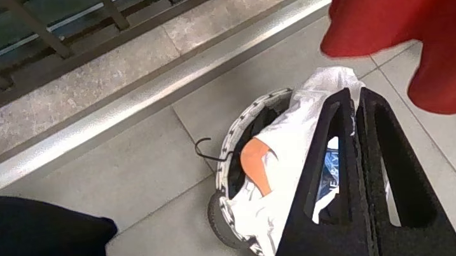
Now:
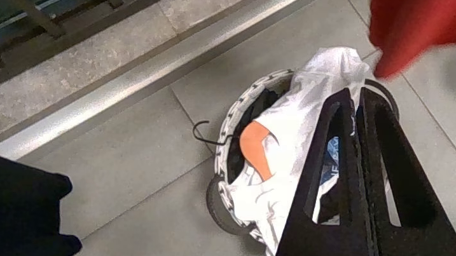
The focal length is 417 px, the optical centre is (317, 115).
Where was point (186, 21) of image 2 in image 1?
[189, 42]
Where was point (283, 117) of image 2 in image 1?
[282, 133]
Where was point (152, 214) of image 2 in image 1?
[153, 231]
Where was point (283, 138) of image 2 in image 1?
[283, 154]
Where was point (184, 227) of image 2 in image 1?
[185, 244]
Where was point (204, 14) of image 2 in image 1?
[206, 35]
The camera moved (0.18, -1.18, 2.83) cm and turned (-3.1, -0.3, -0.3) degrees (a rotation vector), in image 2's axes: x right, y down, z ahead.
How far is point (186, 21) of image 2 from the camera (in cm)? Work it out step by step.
Same point in image 1: (189, 42)
Lens distortion: small
Without the rotation = (189, 42) rotated by (3.1, 0.3, 0.3) degrees = (190, 18)
Shift in x = 190 - 186 = 4 px, too small to triangulate
Estimated depth: about 91.6 cm
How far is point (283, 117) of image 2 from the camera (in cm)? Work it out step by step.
Same point in image 1: (282, 133)
Lens distortion: small
Without the rotation = (282, 133) rotated by (3.1, 0.3, 0.3) degrees = (284, 110)
Shift in y = 110 - 117 = -7 px, too small to triangulate
Estimated depth: about 83.4 cm
